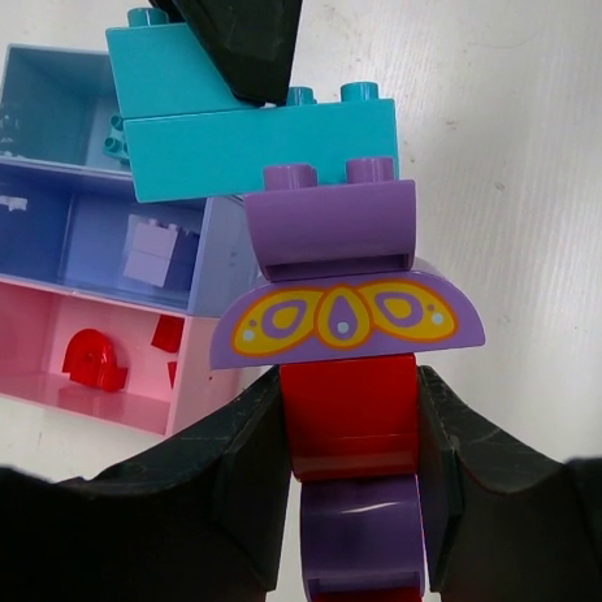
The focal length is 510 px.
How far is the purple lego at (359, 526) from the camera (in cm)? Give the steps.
True span ≈ 3.0 cm
Edge pixels: (356, 479), (365, 589)
Apparent span = √((365 − 356)² + (589 − 479)²) = 110 px
Depth = focal length × true span / apparent span = 510 × 3.0 / 110 = 13.9 cm
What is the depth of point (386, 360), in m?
0.119
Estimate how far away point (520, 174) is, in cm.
32.4
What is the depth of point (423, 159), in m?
0.337
